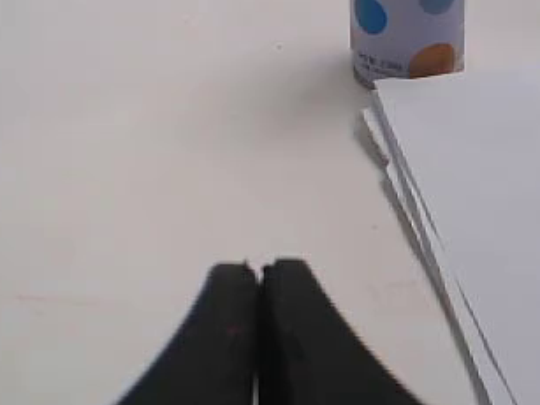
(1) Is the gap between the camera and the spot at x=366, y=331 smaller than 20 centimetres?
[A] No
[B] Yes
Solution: A
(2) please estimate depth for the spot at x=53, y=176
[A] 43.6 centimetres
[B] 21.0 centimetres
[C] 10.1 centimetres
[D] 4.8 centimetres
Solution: A
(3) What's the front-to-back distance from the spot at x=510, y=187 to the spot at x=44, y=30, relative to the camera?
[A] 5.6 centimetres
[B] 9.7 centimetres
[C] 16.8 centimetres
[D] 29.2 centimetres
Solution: C
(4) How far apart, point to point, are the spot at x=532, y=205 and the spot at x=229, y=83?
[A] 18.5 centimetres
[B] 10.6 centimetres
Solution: A
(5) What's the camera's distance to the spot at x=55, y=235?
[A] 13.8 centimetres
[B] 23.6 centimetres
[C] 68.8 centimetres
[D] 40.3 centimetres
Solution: D
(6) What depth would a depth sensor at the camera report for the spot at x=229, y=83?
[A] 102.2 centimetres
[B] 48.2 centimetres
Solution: B
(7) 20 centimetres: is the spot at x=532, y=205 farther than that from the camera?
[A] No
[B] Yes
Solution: B
